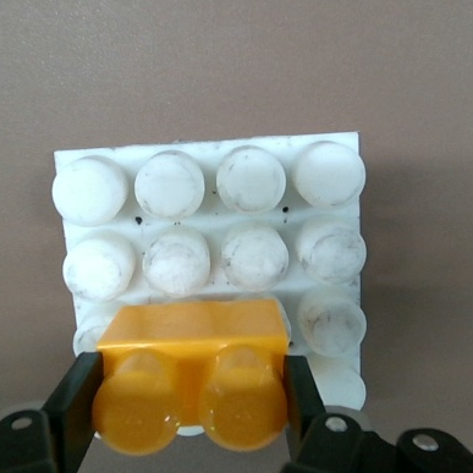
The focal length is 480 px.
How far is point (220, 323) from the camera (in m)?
0.168
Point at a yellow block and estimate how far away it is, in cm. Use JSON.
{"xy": [198, 363], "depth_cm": 15.5}
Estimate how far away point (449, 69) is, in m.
0.202
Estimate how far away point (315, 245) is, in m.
0.192
